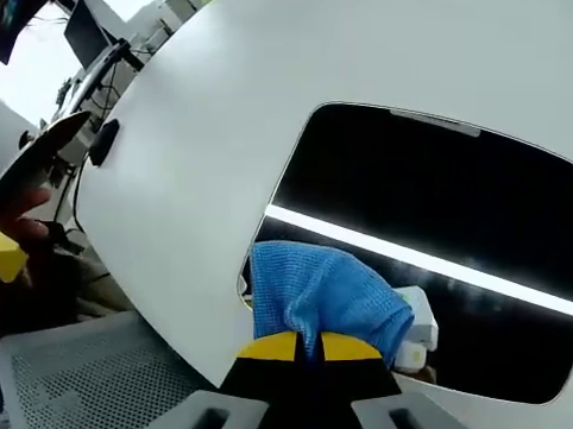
measured distance the cloth @ (323, 295) to point (401, 84) (millimetres) ... 171
camera depth of point (401, 84) (millimetres) ... 168
line length point (186, 302) to point (152, 311) (millimetres) ... 46
distance between point (225, 170) and point (376, 105) (millimetres) ... 134
depth at the cloth @ (323, 295) (millimetres) ... 111
